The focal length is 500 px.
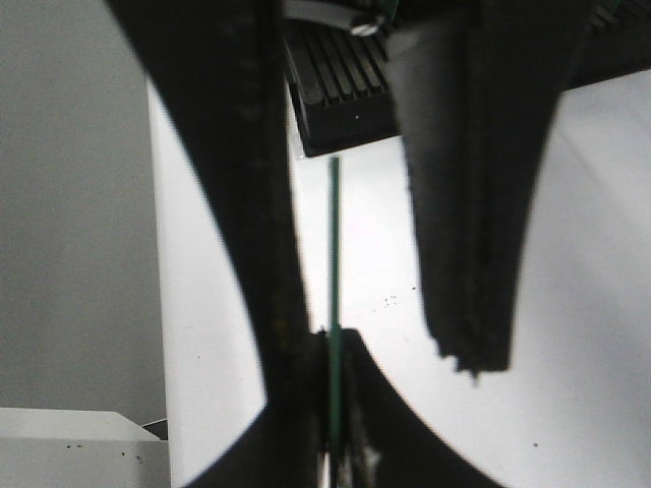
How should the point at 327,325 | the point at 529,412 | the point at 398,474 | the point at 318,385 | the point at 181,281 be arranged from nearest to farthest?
1. the point at 398,474
2. the point at 318,385
3. the point at 529,412
4. the point at 327,325
5. the point at 181,281

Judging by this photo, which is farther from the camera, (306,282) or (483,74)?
(306,282)

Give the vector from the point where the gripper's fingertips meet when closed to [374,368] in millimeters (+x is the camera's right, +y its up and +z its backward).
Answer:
(7, 6, 23)

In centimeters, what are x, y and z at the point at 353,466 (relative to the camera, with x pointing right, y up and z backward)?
(0.4, -3.3, -7.0)

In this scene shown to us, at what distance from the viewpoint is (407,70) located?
0.080 m

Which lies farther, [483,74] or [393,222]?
[393,222]

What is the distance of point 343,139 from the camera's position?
13.44 inches

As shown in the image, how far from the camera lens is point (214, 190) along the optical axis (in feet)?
0.231

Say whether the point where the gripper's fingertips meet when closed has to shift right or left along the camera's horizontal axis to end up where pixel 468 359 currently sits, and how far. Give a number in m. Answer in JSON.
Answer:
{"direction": "right", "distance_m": 0.022}

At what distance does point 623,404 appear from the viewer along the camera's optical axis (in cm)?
23.2

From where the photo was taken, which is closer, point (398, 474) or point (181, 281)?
point (398, 474)

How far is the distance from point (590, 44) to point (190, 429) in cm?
33.6

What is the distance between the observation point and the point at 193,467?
0.781ft

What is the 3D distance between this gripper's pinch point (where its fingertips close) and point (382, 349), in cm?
14.9

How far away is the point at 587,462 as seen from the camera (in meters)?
0.221

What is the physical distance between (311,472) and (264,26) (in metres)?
0.057

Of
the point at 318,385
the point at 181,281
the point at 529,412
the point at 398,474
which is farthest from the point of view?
the point at 181,281

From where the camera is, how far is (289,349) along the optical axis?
79mm

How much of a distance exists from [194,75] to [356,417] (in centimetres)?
5.5

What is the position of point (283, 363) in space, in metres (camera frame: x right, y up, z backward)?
(-0.006, -0.021, -0.081)

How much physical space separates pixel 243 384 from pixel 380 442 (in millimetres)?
199

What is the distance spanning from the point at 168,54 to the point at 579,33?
59mm

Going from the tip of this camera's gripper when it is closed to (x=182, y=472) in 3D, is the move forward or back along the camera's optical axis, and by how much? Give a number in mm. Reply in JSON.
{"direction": "forward", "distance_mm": 121}

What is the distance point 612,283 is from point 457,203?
23.2 cm

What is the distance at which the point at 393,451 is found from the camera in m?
0.068

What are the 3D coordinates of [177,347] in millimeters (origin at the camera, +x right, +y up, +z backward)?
(-79, -62, -273)

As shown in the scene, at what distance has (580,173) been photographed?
12.11 inches
